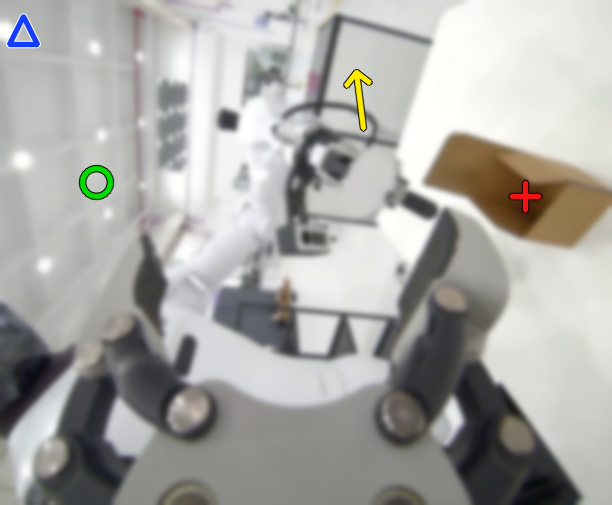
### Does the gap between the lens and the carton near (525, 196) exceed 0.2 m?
Yes

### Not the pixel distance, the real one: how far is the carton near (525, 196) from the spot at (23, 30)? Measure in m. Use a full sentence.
In the real scene, the carton near (525, 196) and the spot at (23, 30) are separated by 5.73 m, point to point.

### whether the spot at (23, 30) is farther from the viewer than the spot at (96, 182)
No

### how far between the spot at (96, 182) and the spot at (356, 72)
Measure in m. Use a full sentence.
As the crow flies, the spot at (96, 182) to the spot at (356, 72) is 5.79 m.

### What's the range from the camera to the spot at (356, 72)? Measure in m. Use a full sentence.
The camera is separated from the spot at (356, 72) by 0.91 m.

